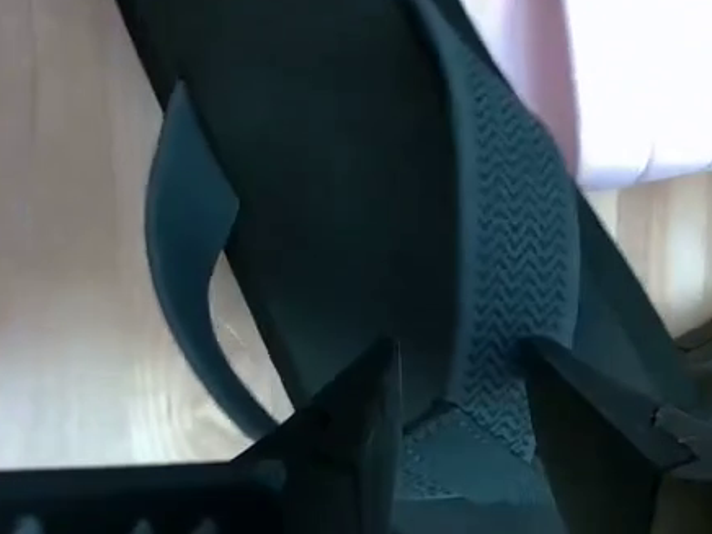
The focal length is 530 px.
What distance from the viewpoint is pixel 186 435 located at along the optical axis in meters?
0.186

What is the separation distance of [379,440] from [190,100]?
4.46 inches

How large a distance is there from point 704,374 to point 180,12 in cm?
20.9

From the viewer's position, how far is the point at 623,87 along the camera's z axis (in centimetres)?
15.1

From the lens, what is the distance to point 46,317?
0.175 metres

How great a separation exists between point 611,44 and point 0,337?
0.676 feet

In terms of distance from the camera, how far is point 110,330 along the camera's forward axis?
17.9 cm

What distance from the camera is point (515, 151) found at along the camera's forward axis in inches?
4.29

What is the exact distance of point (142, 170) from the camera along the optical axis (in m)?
0.176

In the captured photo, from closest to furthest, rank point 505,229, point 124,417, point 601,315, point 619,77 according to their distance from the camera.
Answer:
point 505,229
point 601,315
point 619,77
point 124,417

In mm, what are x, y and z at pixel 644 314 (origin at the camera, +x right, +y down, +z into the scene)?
(76, 13, 132)

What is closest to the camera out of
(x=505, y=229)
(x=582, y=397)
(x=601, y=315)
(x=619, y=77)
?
(x=582, y=397)

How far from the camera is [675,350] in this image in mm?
135

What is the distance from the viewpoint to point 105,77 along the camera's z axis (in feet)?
0.561

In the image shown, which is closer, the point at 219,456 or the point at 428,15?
the point at 428,15

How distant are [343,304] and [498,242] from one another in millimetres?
51

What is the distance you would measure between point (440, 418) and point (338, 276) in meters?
0.050

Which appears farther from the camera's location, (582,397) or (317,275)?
(317,275)

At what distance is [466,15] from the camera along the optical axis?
0.126 m

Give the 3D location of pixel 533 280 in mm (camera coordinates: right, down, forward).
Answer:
(37, 3, 105)

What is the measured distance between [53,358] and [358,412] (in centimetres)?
14.2

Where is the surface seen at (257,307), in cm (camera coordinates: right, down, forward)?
(-2.9, 1.2, 16.2)
